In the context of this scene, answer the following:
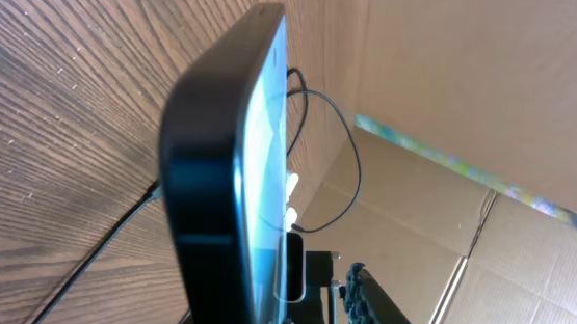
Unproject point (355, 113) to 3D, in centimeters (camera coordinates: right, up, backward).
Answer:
(19.2, 13.9, -97.9)

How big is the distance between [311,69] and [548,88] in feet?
1.388

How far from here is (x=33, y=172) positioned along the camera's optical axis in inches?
7.58

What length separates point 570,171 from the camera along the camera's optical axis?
28.97 inches

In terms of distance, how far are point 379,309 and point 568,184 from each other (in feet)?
3.093

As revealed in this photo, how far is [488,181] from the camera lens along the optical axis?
0.946 m

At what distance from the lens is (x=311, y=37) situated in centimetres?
45.8

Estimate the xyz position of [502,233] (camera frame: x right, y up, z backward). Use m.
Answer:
(0.583, -0.194, -0.911)

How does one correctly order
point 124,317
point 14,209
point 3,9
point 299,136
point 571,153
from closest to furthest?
point 3,9 < point 14,209 < point 124,317 < point 299,136 < point 571,153

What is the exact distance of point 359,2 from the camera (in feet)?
1.853

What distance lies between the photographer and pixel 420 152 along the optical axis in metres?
1.011

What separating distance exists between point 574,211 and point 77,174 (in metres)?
1.077

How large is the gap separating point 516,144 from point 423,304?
0.460m

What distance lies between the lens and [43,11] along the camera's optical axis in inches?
6.33

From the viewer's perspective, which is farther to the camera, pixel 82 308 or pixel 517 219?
pixel 517 219

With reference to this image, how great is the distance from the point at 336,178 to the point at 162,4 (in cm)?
85.6

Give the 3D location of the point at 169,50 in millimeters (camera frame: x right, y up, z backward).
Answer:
(-85, 80, -243)

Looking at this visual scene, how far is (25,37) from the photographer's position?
15.9cm

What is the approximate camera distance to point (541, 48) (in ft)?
1.732

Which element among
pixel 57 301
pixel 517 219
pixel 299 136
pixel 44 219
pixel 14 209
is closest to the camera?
pixel 14 209

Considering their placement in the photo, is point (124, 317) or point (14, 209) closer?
point (14, 209)

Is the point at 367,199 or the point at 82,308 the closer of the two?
the point at 82,308

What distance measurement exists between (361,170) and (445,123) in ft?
0.933
